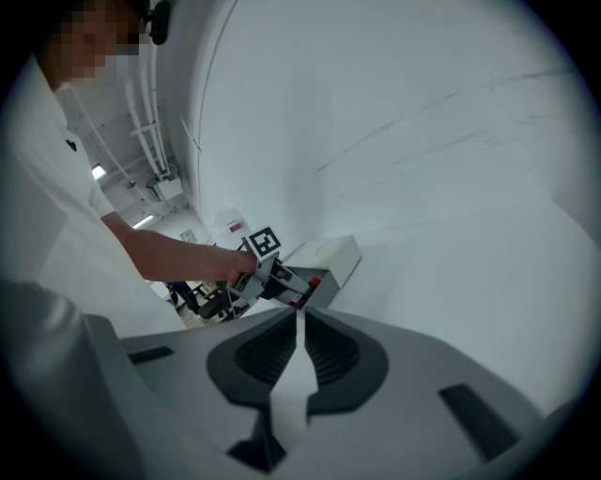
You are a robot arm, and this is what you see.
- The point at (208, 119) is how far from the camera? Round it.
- 77 centimetres
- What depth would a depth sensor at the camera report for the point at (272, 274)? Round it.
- 29 centimetres
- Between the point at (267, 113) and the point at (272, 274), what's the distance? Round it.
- 63 centimetres
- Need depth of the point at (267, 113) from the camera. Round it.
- 47 centimetres
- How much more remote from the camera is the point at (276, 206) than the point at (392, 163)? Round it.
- 46 centimetres
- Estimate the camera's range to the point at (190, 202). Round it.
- 329 centimetres
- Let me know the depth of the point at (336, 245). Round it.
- 38 centimetres
